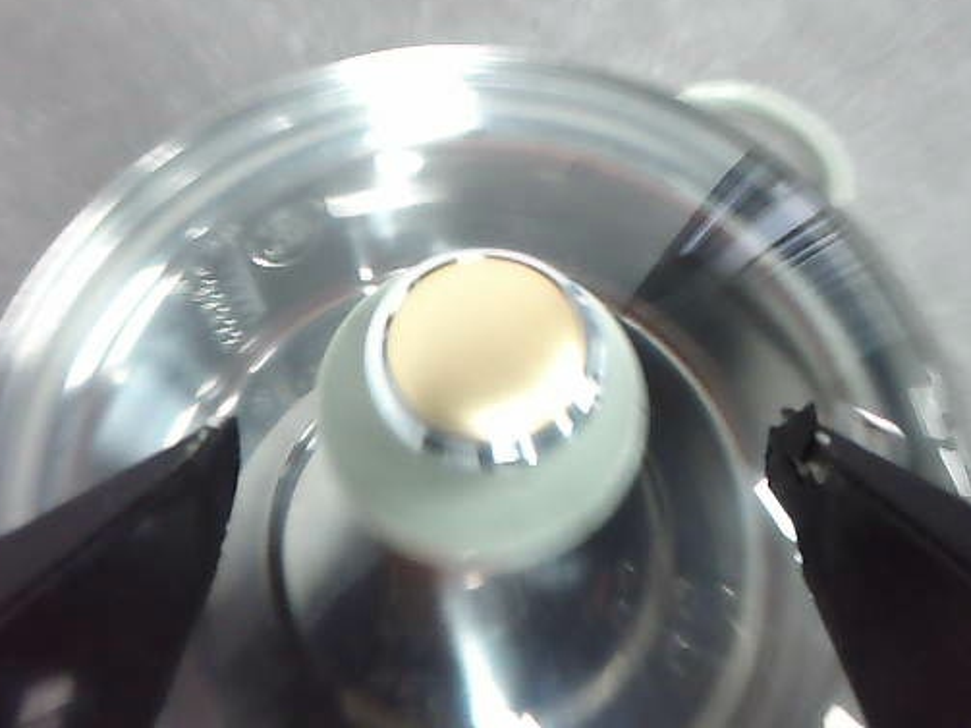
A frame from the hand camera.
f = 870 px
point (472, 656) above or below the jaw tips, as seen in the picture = below
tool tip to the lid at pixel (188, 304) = 15.6 centimetres
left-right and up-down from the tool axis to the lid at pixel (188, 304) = 9.4 centimetres to the left; 2.9 centimetres down
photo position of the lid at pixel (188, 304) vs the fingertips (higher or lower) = higher
